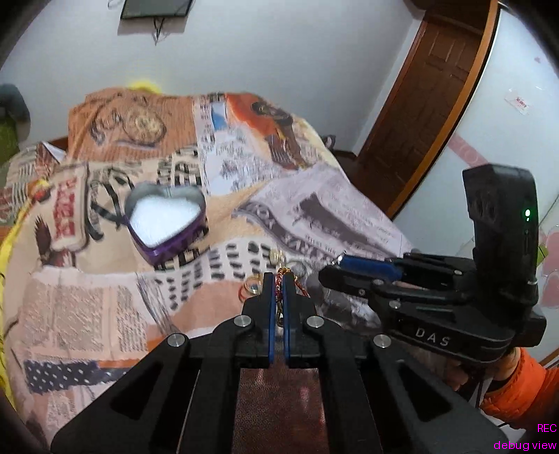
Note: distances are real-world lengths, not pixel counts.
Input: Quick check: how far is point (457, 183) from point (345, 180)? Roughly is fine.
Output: 92 cm
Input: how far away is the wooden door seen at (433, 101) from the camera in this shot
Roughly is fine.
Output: 126 cm
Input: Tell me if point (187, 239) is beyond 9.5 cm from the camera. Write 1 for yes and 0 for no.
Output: 1
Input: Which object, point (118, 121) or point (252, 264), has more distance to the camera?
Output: point (118, 121)
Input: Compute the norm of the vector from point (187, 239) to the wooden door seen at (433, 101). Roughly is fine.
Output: 207 cm
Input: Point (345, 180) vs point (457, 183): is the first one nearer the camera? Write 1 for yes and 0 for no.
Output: 1
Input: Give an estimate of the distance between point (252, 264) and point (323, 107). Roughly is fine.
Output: 182 cm
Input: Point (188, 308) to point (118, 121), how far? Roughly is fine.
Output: 50 cm
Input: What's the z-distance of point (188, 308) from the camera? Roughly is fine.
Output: 15 cm
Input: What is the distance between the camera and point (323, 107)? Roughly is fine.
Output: 163 cm
